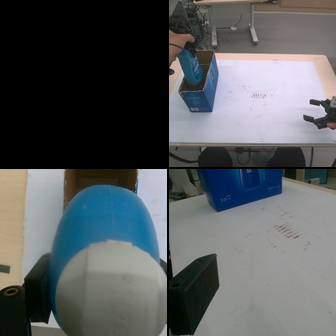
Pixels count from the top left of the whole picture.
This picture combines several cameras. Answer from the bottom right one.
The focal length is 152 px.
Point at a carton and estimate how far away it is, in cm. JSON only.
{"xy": [242, 186], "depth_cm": 54.2}
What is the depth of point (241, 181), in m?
0.532
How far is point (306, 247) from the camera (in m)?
0.334
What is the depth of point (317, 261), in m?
0.296
